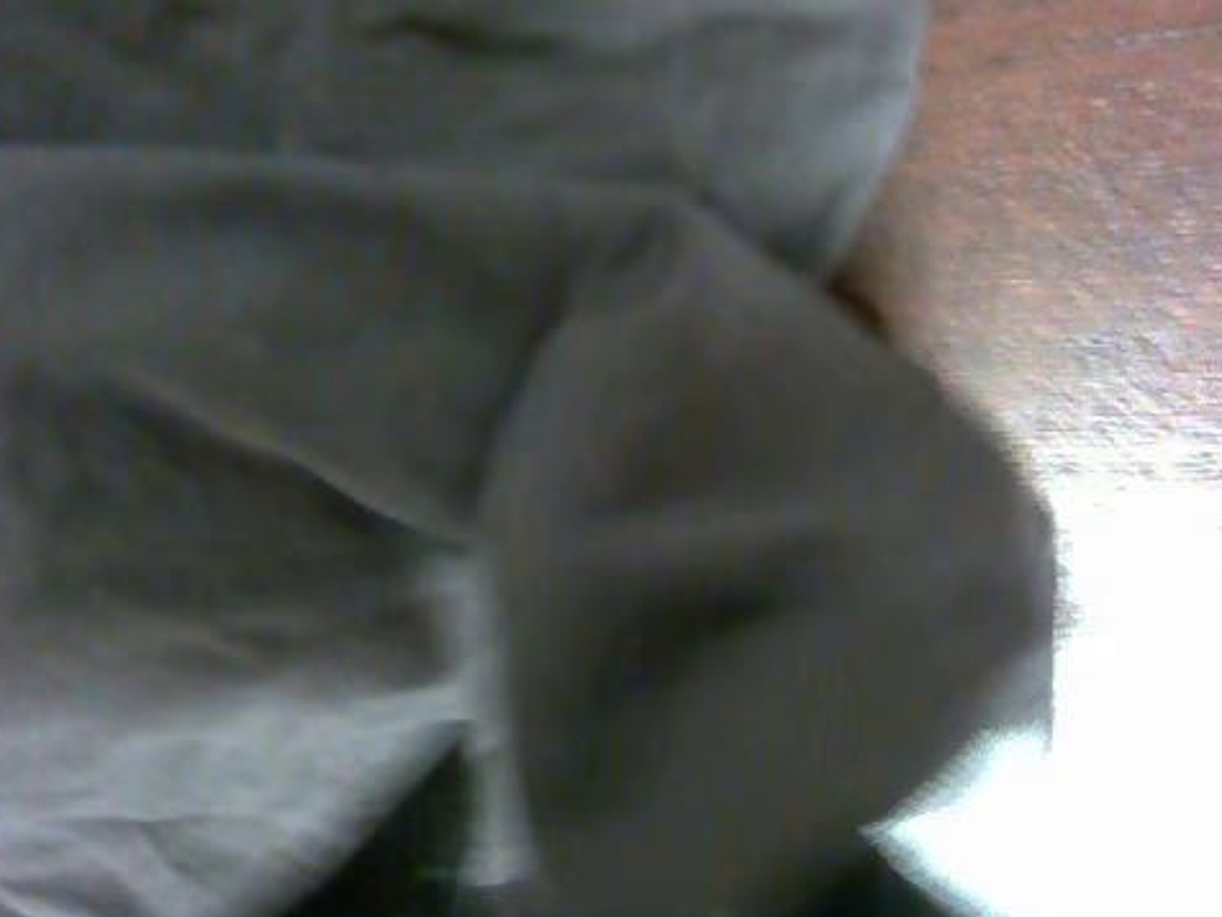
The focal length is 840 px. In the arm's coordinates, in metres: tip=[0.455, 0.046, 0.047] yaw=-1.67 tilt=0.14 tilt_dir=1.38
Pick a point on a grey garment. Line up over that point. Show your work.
Grey garment: at (732, 101)
Spot straight below the gripper: (631, 669)
Error right in the image: about 0.009 m
Error up in the image: about 0.069 m
Image right, in the arm's axes = (cos(yaw), sin(yaw)) = (cos(-1.67), sin(-1.67)) = (-0.099, -0.995)
Image up, in the arm's axes = (-sin(yaw), cos(yaw)) = (0.995, -0.099)
Move = error right * image right + error up * image up = 0.009 * (-0.099, -0.995) + 0.069 * (0.995, -0.099) = (0.068, -0.016) m
Target = tip + move = (0.455, 0.046) + (0.068, -0.016) = (0.523, 0.030) m
Length of the move = sqrt(0.068^2 + (-0.016)^2) = 0.070 m
Lined up before moving (within 0.02 m)? 0.070 >= 0.02, so no
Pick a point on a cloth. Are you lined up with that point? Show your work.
Cloth: at (275, 335)
Spot straight below the gripper: (631, 669)
Error right in the image: about -0.055 m
Error up in the image: about 0.038 m
Image right, in the arm's axes = (cos(yaw), sin(yaw)) = (cos(-1.67), sin(-1.67)) = (-0.099, -0.995)
Image up, in the arm's axes = (-sin(yaw), cos(yaw)) = (0.995, -0.099)
Move = error right * image right + error up * image up = -0.055 * (-0.099, -0.995) + 0.038 * (0.995, -0.099) = (0.043, 0.051) m
Target = tip + move = (0.455, 0.046) + (0.043, 0.051) = (0.498, 0.097) m
Length of the move = sqrt(0.043^2 + 0.051^2) = 0.067 m
Lined up (within 0.02 m)? 0.067 >= 0.02, so no
